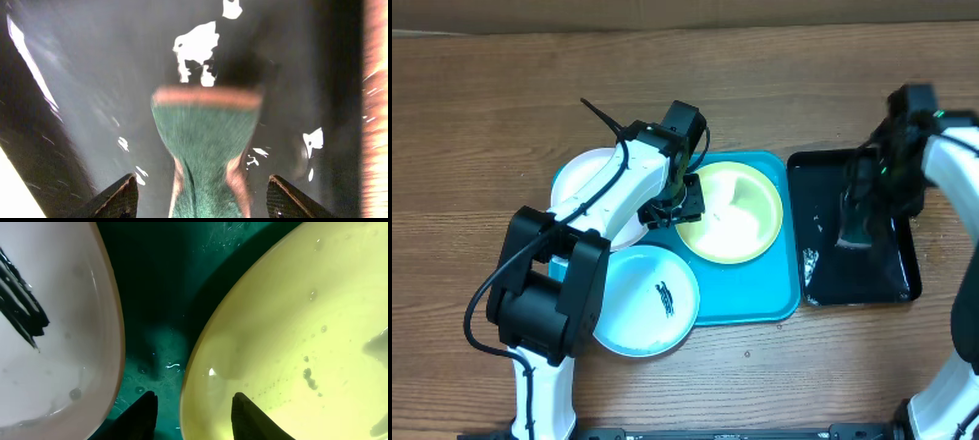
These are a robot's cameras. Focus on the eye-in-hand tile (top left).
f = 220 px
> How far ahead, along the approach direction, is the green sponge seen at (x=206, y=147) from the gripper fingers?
2.0 centimetres
